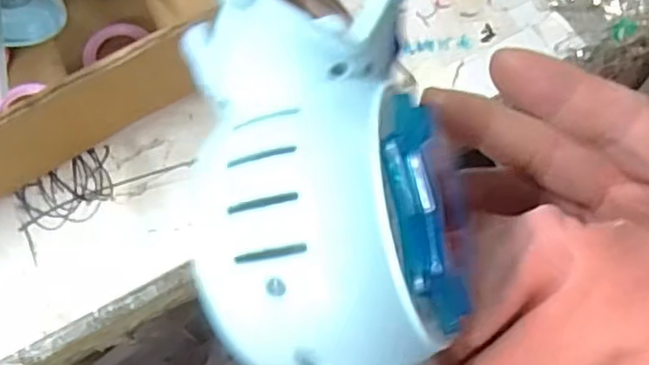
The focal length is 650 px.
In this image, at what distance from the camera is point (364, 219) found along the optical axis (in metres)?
0.132

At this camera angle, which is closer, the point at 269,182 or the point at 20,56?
the point at 269,182

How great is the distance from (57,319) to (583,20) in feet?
0.993

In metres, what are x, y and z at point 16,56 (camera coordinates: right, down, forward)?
(-0.163, -0.067, 0.344)

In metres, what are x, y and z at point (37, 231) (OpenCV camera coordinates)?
(-0.138, 0.024, 0.310)

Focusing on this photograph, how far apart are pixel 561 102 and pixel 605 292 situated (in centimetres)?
5.9

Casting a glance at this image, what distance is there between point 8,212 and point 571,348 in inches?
10.49

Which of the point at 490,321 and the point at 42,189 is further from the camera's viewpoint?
the point at 42,189

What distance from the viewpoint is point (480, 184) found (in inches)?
8.97

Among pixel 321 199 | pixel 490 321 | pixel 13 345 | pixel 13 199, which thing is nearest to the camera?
pixel 321 199

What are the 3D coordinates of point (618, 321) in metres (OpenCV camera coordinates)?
(0.070, 0.033, 0.154)

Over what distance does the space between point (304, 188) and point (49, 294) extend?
20.9 cm

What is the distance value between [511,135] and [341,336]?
10.3 cm

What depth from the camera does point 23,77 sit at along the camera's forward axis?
1.119ft

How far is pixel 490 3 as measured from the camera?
0.356 meters

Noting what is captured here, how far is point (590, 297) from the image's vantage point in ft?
0.512

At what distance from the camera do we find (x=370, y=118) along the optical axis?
0.142 meters

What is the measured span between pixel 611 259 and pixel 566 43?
8.54 inches

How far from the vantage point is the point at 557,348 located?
0.163 metres

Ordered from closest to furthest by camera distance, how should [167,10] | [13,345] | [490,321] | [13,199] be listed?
1. [490,321]
2. [13,345]
3. [13,199]
4. [167,10]

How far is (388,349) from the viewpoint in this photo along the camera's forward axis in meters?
0.145

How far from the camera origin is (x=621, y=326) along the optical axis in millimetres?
154

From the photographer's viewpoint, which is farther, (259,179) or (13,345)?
(13,345)
